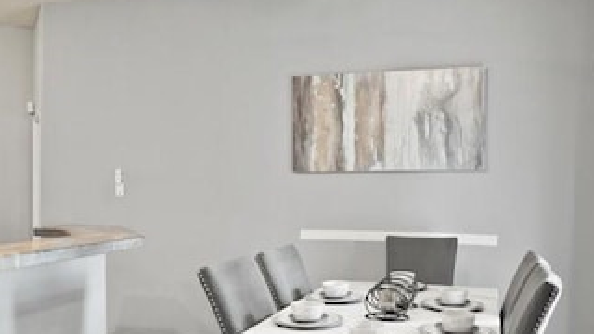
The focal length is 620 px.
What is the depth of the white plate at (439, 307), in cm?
291.0
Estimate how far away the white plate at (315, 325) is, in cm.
249.6
